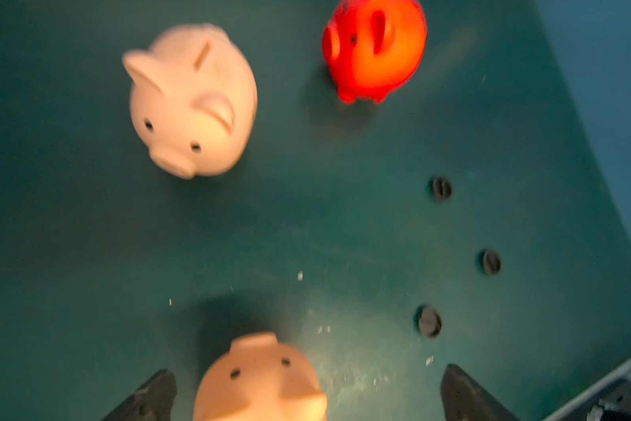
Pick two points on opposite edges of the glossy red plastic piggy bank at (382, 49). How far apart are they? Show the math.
True size ≈ 10.9 cm
Opposite edges: (334, 10), (412, 74)
Size in the image = sqrt((412 - 334)^2 + (74 - 10)^2) = 101 px
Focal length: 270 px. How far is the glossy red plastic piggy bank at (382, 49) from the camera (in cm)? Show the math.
Distance from the camera = focal length * true size / size in the image = 270 * 10.9 / 101 = 29.1 cm
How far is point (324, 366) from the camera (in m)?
0.28
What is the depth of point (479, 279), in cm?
36.2
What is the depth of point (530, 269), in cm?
39.2
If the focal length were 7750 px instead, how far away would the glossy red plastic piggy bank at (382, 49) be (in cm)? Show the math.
Distance from the camera = focal length * true size / size in the image = 7750 * 10.9 / 101 = 836.4 cm
